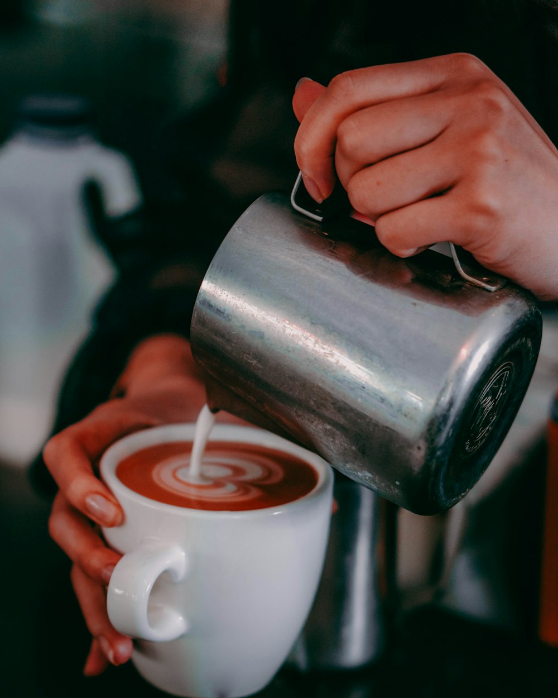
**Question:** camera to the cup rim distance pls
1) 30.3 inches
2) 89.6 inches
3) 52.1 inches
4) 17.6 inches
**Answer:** 4

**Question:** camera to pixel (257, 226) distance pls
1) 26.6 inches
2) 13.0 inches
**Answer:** 2

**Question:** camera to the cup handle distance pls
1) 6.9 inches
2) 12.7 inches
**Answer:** 2

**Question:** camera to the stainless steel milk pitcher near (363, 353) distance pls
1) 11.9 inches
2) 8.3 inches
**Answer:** 1

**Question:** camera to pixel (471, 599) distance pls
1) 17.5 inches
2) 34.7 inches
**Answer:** 1

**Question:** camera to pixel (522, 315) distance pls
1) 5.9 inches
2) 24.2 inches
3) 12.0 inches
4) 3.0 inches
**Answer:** 3

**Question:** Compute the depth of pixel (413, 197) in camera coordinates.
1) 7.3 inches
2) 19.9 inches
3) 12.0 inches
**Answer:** 3

